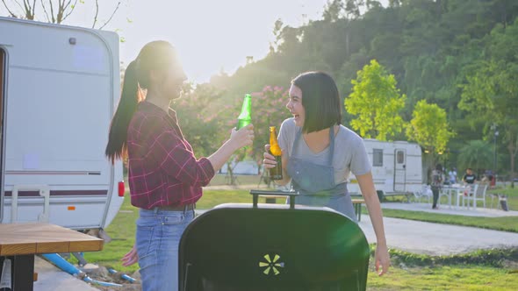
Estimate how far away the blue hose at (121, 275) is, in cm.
666.8
